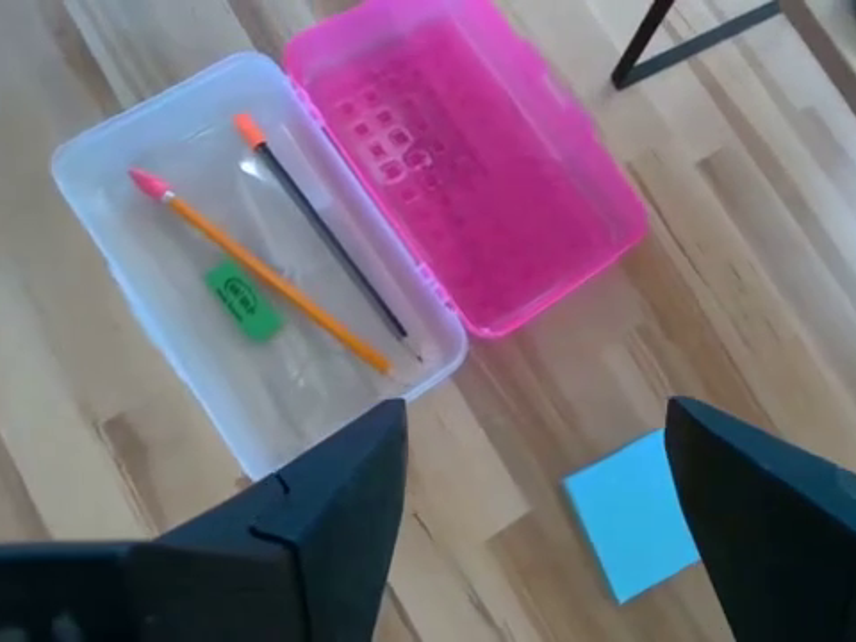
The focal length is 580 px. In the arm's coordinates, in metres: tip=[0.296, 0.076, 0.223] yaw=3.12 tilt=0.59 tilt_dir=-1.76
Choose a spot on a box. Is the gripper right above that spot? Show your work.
Box: pixel (311, 366)
Where the gripper would land: (460, 443)
Gap right in the image ≈ -0.087 m
Gap up in the image ≈ 0.043 m
Image right, in the arm's axes = (cos(yaw), sin(yaw)) = (cos(3.12), sin(3.12)) = (-1.000, 0.022)
Image up, in the arm's axes = (-sin(yaw), cos(yaw)) = (-0.022, -1.000)
Move = gap right × image right + gap up × image up = -0.087 × (-1.000, 0.022) + 0.043 × (-0.022, -1.000) = (0.086, -0.045) m
Target = tip + move = (0.296, 0.076) + (0.086, -0.045) = (0.382, 0.031) m
Length of the move = √(0.086² + (-0.045)²) = 0.097 m
Lined up (within 0.02 m)? 0.097 ≥ 0.02, so no
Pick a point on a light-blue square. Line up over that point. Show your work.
Light-blue square: pixel (635, 528)
Where the gripper would land: (460, 443)
Gap right in the image ≈ 0.106 m
Gap up in the image ≈ -0.050 m
Image right, in the arm's axes = (cos(yaw), sin(yaw)) = (cos(3.12), sin(3.12)) = (-1.000, 0.022)
Image up, in the arm's axes = (-sin(yaw), cos(yaw)) = (-0.022, -1.000)
Move = gap right × image right + gap up × image up = 0.106 × (-1.000, 0.022) + (-0.050) × (-0.022, -1.000) = (-0.105, 0.052) m
Target = tip + move = (0.296, 0.076) + (-0.105, 0.052) = (0.191, 0.128) m
Length of the move = √((-0.105)² + 0.052²) = 0.117 m
Lined up to begin with (within 0.02 m)? 0.117 ≥ 0.02, so no
